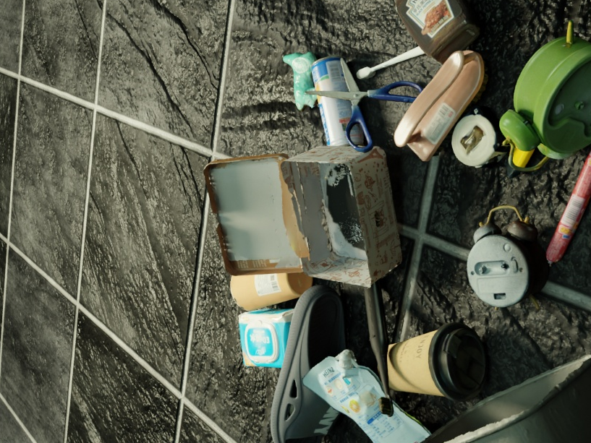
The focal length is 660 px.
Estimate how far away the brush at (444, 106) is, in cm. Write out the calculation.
Edge pixels: (478, 53), (409, 147)
Actual size parallel to the image plane ≈ 14.4 cm
Size in pixels = √((478 - 409)² + (147 - 53)²) = 117 px
Depth = focal length · actual size / size in pixels = 660 · 14.4 / 117 = 81.2 cm
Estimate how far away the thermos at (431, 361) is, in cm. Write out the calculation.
Edge pixels: (387, 361), (487, 361)
Actual size parallel to the image plane ≈ 12.6 cm
Size in pixels = 487 - 387 = 100 px
Depth = focal length · actual size / size in pixels = 660 · 12.6 / 100 = 83.2 cm
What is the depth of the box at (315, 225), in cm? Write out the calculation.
Edge pixels: (212, 212), (395, 212)
Actual size parallel to the image plane ≈ 25.6 cm
Size in pixels = 395 - 212 = 183 px
Depth = focal length · actual size / size in pixels = 660 · 25.6 / 183 = 92.3 cm
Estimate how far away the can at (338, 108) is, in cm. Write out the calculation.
Edge pixels: (324, 57), (349, 144)
Actual size parallel to the image plane ≈ 13.0 cm
Size in pixels = √((349 - 324)² + (144 - 57)²) = 91 px
Depth = focal length · actual size / size in pixels = 660 · 13.0 / 91 = 94.3 cm
